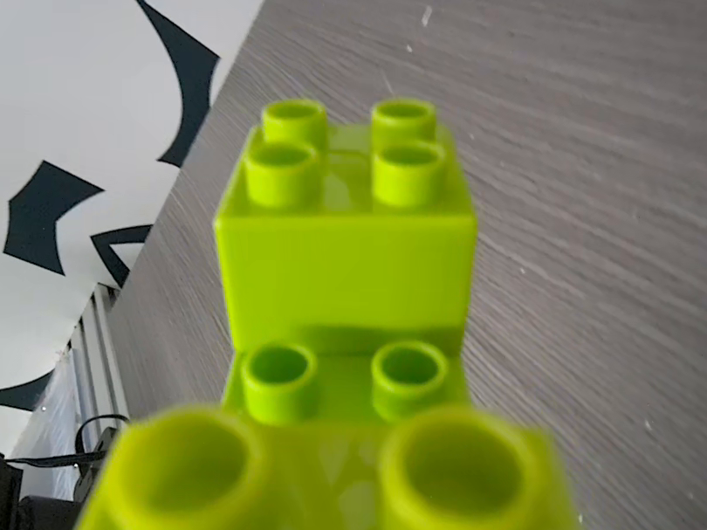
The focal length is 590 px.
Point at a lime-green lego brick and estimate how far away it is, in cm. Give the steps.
Pixel: (344, 273)
Endpoints: (216, 229), (475, 226)
Span in pixels = √((475 − 216)² + (229 − 226)²) = 259 px
Actual span ≈ 3.4 cm
Depth = focal length × actual span ÷ span in pixels = 590 × 3.4 ÷ 259 = 7.7 cm
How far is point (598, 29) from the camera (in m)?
0.236
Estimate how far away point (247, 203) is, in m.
0.077
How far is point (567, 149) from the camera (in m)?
0.230
